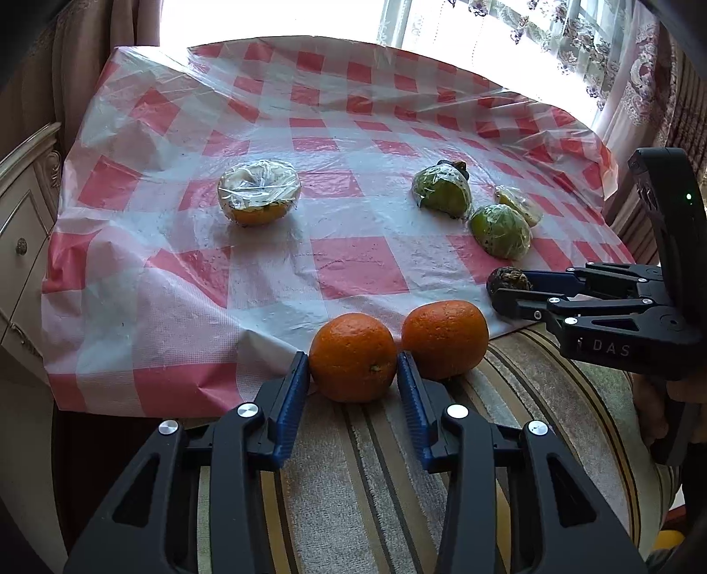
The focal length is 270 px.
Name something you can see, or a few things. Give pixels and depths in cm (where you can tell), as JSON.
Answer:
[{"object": "bright window", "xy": [515, 68]}, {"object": "checked tablecloth", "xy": [354, 261], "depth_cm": 18.6}, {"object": "striped cushion", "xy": [354, 477], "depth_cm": 9.3}, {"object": "orange", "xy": [352, 356], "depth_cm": 10.9}]

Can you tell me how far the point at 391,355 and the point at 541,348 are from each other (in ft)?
0.362

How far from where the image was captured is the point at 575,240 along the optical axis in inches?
11.35

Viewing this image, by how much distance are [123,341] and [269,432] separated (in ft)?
0.308

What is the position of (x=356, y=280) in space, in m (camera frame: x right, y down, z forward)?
(0.001, -0.009, 0.176)

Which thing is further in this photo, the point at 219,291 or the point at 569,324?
the point at 219,291

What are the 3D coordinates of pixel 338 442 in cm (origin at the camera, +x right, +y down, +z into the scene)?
(-0.7, 6.5, 10.6)

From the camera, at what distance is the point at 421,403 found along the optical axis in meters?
0.080

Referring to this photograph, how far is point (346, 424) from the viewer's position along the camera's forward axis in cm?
11.4

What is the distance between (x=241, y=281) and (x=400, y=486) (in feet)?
0.470

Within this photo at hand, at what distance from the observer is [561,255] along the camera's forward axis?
9.85 inches

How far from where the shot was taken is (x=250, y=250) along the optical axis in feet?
0.586

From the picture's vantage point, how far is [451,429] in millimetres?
68

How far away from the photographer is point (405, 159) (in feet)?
1.054

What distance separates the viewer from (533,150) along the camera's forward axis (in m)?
0.504

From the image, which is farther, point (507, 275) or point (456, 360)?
point (507, 275)

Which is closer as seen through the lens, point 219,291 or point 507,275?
point 219,291

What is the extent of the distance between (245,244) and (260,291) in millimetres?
46
